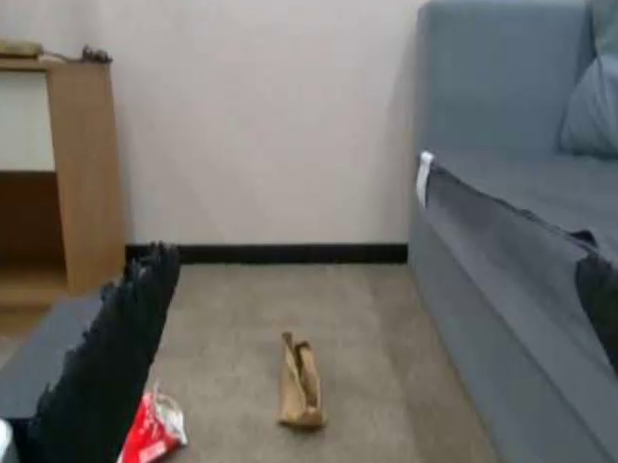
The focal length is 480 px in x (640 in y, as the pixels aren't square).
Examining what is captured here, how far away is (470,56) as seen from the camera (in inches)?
48.85

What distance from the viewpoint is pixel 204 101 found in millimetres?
1397

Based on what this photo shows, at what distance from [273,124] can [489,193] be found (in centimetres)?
79.4

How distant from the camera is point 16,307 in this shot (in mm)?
1062

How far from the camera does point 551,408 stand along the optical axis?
20.61 inches

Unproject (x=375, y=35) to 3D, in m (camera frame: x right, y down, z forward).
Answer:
(0.191, -0.418, 1.373)

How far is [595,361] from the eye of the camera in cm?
43.4

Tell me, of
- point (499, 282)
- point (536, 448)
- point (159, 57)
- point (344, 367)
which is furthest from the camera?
point (159, 57)

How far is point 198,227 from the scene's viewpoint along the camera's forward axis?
1.444 metres

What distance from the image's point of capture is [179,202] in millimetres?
1432

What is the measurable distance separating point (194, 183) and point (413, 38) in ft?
2.324

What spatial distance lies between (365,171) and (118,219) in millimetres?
703

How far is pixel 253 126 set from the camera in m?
1.409

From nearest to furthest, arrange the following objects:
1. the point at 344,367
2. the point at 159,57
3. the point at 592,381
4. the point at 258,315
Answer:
the point at 592,381 → the point at 344,367 → the point at 258,315 → the point at 159,57

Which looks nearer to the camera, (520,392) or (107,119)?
(520,392)

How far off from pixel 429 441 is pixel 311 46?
908 mm

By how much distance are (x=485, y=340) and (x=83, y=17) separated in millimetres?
1227

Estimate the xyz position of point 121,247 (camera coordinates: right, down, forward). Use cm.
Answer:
(-51.1, 3.5, 133.8)

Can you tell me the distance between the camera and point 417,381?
936 mm

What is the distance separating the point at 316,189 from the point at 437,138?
14.81 inches

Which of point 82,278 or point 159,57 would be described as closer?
point 82,278

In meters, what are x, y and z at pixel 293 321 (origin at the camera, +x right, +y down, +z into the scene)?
(-0.034, 0.164, 1.146)

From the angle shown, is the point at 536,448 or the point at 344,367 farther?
the point at 344,367
